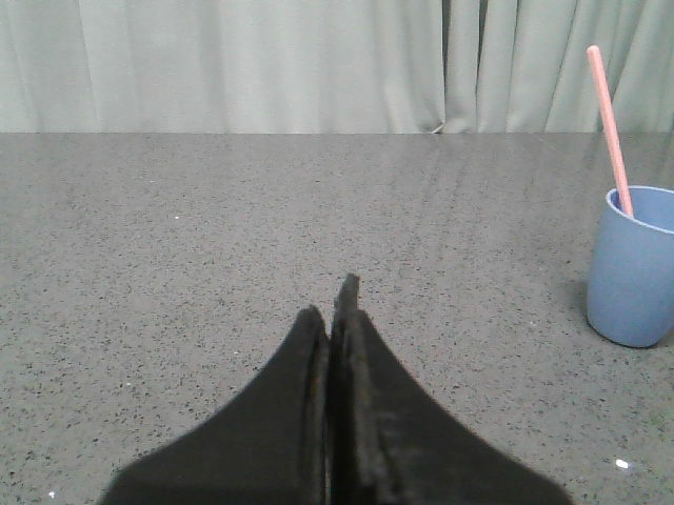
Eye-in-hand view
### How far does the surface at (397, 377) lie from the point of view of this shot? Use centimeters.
8.8 cm

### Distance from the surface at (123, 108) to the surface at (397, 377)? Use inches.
30.2 in

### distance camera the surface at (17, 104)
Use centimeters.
73.6 cm

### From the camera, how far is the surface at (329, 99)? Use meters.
0.796 m

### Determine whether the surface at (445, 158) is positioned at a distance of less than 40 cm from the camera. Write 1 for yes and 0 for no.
0

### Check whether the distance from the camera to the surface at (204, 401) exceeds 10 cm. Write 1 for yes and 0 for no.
1

